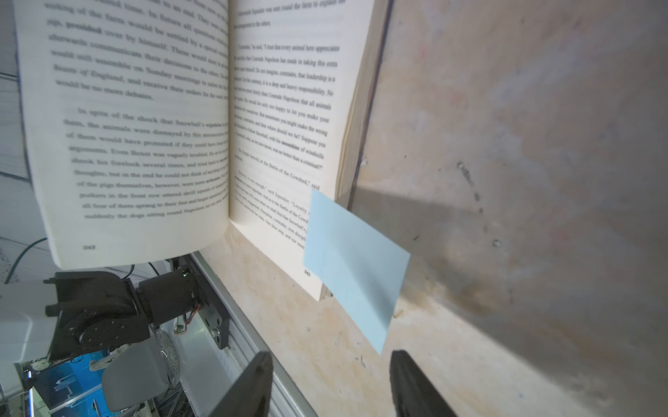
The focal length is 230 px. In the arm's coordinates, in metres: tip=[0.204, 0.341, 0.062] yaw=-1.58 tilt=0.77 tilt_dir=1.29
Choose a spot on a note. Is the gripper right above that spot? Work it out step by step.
Note: pixel (355, 263)
Going straight down, the gripper lands at: (367, 320)
Offset right in the picture ≈ -0.010 m
Offset up in the picture ≈ 0.023 m
Picture right, in the arm's axes = (cos(yaw), sin(yaw)) = (cos(-1.58), sin(-1.58)) = (-0.009, -1.000)
Picture up, in the arm's axes = (-sin(yaw), cos(yaw)) = (1.000, -0.009)
Move = offset right · picture right + offset up · picture up = -0.010 · (-0.009, -1.000) + 0.023 · (1.000, -0.009) = (0.023, 0.010) m
New position = tip + move = (0.204, 0.341) + (0.023, 0.010) = (0.227, 0.351) m
Distance to move = √(0.023² + 0.010²) = 0.025 m
Lined up (within 0.02 m)? 0.025 ≥ 0.02, so no
